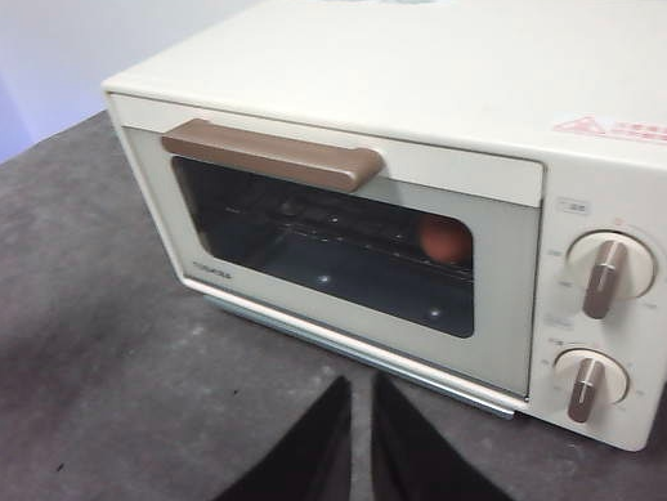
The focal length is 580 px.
Give me the depth of the oven at (412, 191). 294 mm
Depth comparison between pixel (92, 410) and the egg at (447, 244): which is farther? pixel (92, 410)
Pixel (622, 453) — depth? 344 mm
